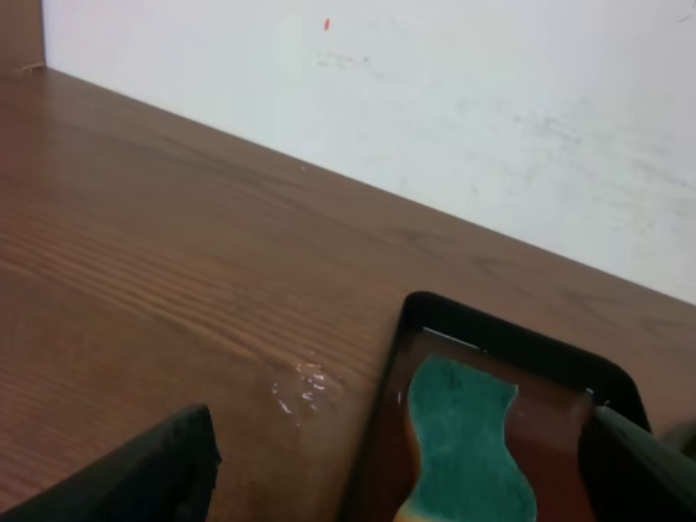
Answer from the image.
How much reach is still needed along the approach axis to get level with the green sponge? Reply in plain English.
Estimated 100mm.

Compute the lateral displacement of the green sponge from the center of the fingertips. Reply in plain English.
Something like 39mm right.

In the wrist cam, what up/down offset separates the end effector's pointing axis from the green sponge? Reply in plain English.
Should be 145mm down.

